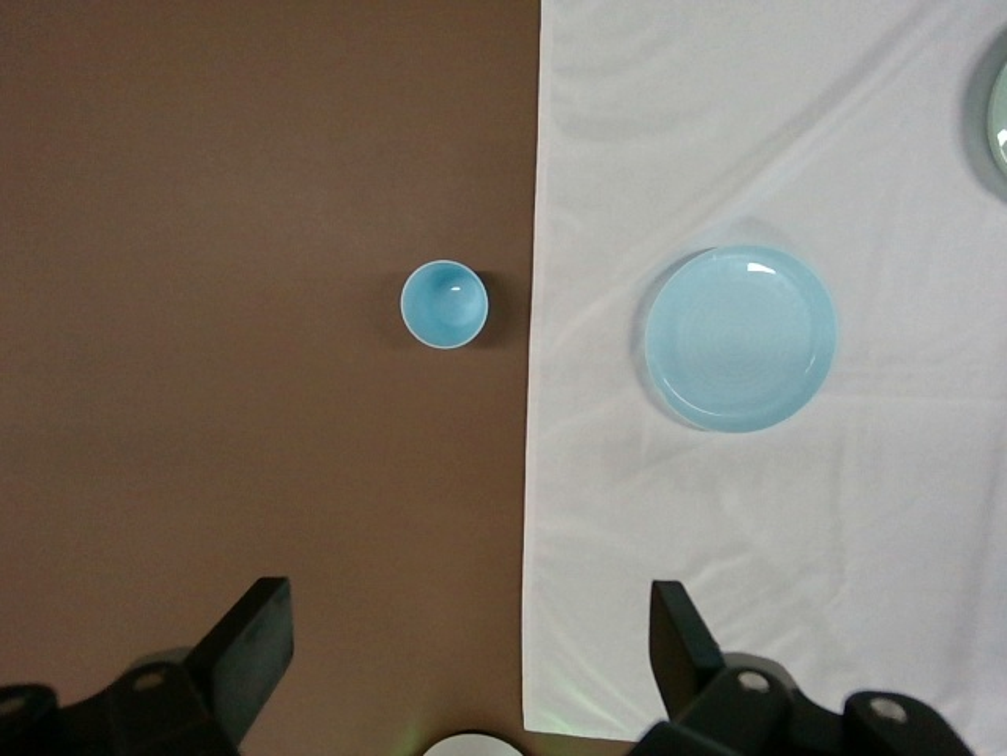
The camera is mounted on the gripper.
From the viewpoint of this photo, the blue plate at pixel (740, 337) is 60.0 cm away.
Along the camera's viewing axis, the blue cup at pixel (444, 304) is 61.1 cm out.
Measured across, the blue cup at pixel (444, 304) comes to 8.5 cm.
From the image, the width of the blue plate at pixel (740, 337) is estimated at 18.9 cm.
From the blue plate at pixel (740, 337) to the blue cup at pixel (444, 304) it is 29.5 cm.
